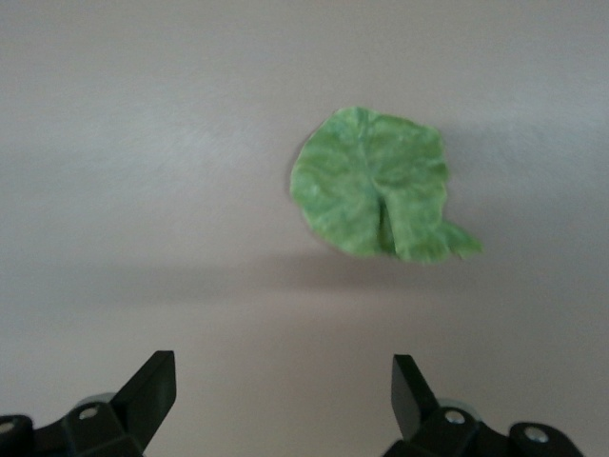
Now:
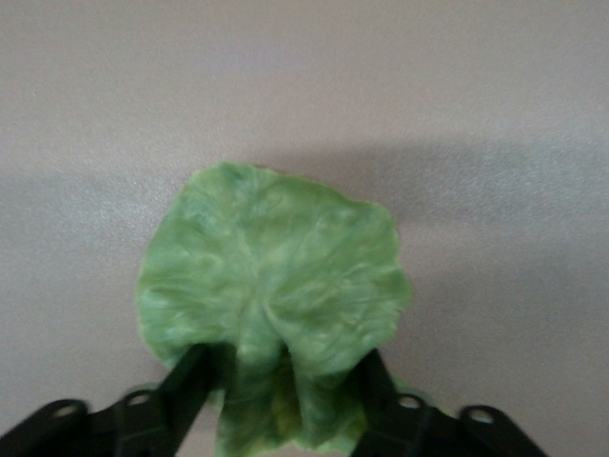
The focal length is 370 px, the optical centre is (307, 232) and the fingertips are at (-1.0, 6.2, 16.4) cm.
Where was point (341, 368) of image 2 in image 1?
[413, 208]
